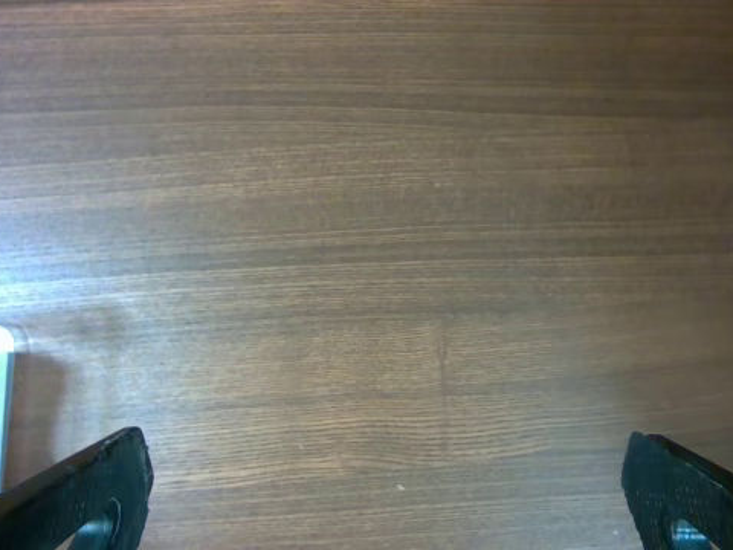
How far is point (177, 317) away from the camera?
14.42 inches

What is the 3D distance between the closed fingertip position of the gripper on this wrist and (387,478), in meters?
0.270

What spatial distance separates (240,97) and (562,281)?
0.292 m

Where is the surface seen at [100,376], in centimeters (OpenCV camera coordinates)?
(-18.6, 7.1, 35.8)

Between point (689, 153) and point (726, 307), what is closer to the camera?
point (726, 307)

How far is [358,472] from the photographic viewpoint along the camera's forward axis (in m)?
0.344

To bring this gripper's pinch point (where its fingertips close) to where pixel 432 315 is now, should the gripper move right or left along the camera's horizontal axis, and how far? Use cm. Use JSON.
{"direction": "right", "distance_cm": 4.3}

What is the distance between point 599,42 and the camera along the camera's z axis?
41.2 centimetres

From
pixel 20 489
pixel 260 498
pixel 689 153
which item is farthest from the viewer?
pixel 689 153

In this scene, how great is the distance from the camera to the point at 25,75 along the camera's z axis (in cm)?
40.6

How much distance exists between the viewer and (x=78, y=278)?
0.372 m

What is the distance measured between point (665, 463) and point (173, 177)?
38.1 cm

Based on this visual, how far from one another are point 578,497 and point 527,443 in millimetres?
50

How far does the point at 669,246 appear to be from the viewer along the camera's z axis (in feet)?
1.230

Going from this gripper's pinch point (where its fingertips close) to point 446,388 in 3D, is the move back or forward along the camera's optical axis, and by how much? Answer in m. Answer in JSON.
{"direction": "forward", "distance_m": 0.260}

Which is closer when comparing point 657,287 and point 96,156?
point 657,287

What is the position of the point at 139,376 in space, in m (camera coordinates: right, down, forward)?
(-0.158, 0.071, 0.358)

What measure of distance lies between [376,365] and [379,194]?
0.427ft

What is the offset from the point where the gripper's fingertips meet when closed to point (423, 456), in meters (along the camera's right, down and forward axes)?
(0.034, 0.092, 0.251)

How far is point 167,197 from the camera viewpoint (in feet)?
1.261

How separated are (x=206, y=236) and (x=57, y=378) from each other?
5.55 inches

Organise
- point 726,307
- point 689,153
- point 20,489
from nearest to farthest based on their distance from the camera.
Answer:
point 20,489 < point 726,307 < point 689,153

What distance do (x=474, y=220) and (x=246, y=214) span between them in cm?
17.4

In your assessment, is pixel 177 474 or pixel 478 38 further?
pixel 478 38

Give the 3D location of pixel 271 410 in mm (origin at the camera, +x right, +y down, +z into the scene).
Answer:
(-66, 95, 353)

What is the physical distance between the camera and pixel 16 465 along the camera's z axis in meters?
0.348

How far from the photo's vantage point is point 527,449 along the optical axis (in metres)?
0.345
